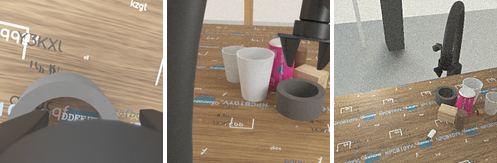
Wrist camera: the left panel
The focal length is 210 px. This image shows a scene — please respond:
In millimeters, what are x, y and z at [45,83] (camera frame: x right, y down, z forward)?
(-31, 2, 185)

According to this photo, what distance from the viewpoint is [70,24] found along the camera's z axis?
0.724 feet

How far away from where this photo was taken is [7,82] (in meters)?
0.227

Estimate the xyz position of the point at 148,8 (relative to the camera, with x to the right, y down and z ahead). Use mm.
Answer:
(73, -79, 224)

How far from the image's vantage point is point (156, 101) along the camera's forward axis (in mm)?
247

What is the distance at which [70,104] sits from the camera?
0.781 ft

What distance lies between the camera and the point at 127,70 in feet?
0.774

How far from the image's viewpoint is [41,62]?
0.226 metres

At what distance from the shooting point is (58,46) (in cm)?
22.4

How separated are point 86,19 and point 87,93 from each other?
82 mm

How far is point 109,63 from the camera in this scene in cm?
23.3

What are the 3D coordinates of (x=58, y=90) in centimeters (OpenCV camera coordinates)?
(-2.0, 0.8, 18.4)

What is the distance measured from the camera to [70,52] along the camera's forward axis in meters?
0.226
